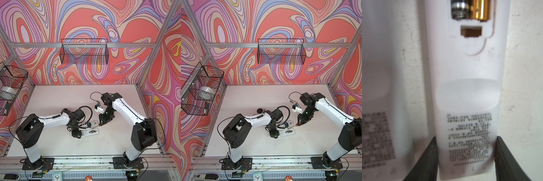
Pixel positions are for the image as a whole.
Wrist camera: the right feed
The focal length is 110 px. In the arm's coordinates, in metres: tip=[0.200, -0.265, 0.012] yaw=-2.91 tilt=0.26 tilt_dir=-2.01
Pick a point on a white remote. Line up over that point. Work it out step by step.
White remote: pixel (467, 67)
Spot straight below the gripper: (464, 145)
Gap right in the picture ≈ 0.000 m
Gap up in the picture ≈ 0.064 m
Picture right, in the arm's axes = (cos(yaw), sin(yaw)) = (cos(-2.91), sin(-2.91)) = (-0.973, -0.230)
Picture up, in the arm's axes = (-sin(yaw), cos(yaw)) = (0.230, -0.973)
Move = gap right × picture right + gap up × picture up = 0.000 × (-0.973, -0.230) + 0.064 × (0.230, -0.973) = (0.015, -0.062) m
Target = tip + move = (0.200, -0.265) + (0.015, -0.062) = (0.215, -0.327) m
Length of the move = √(0.015² + (-0.062)²) = 0.064 m
Lined up to begin with (within 0.02 m)? 0.064 ≥ 0.02, so no
